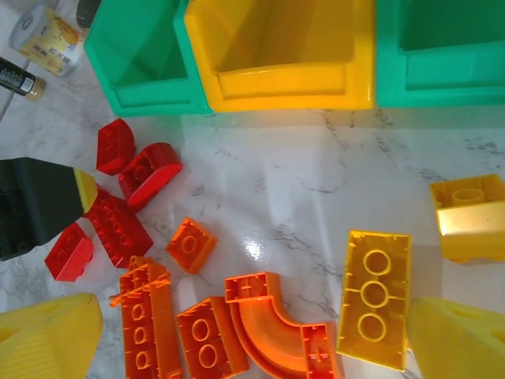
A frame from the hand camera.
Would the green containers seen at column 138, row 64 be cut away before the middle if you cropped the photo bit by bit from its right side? No.
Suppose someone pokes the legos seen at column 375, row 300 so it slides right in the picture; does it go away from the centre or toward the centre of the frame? Away from the centre.
